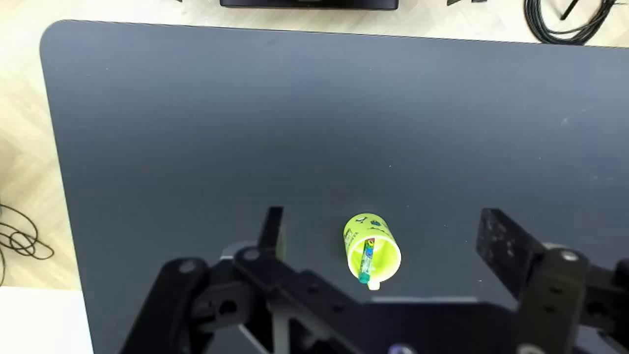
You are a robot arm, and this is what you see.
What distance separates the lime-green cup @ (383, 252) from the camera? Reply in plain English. Maybe 24.8 inches.
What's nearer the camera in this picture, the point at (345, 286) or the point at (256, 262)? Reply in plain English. The point at (256, 262), it seems.
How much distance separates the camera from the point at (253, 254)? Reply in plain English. Roughly 4.5 inches from the viewpoint.
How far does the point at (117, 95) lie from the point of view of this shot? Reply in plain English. 23.3 inches, roughly.
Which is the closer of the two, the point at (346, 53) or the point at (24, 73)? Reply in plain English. The point at (346, 53) is nearer the lens.
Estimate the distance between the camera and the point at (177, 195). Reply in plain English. About 25.5 inches from the camera.
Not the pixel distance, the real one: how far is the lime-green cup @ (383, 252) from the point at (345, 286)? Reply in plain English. Best guess: 5.3 inches.
